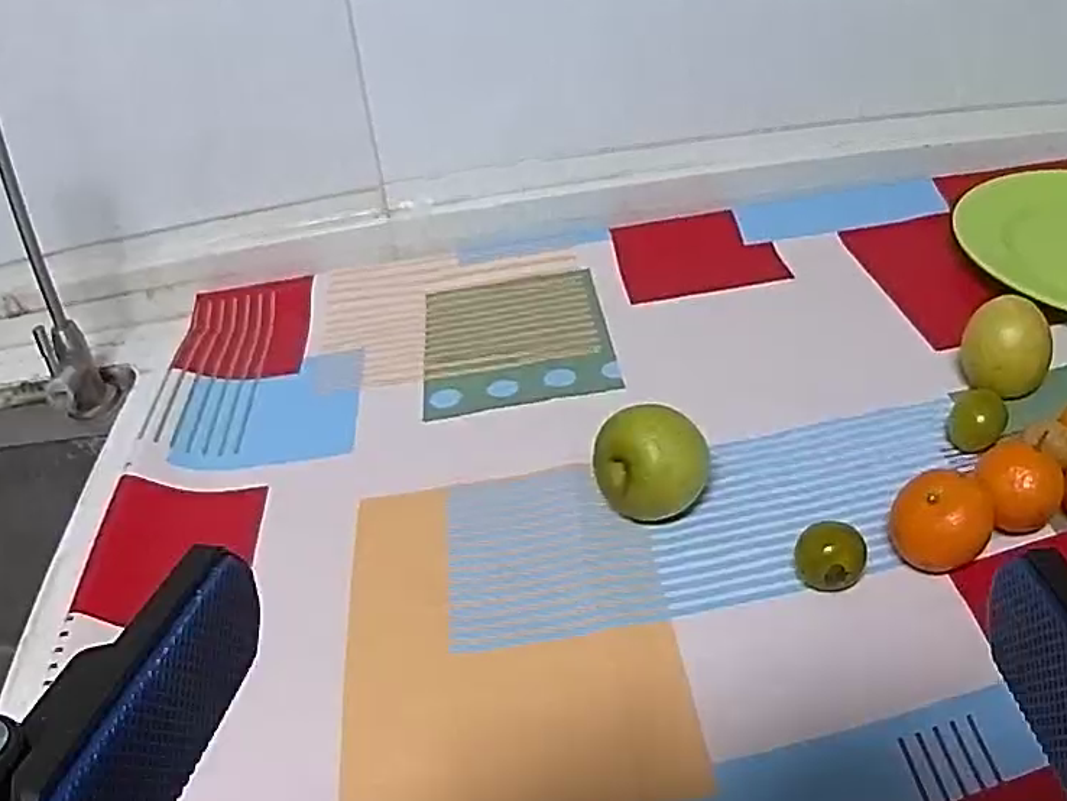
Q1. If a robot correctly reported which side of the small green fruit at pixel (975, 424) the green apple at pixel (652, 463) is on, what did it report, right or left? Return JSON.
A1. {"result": "left"}

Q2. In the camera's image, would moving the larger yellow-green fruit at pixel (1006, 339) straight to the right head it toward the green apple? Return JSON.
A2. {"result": "no"}

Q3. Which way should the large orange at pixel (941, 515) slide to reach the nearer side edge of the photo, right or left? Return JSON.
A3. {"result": "right"}

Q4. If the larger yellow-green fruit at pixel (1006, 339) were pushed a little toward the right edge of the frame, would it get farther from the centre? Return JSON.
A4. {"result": "yes"}

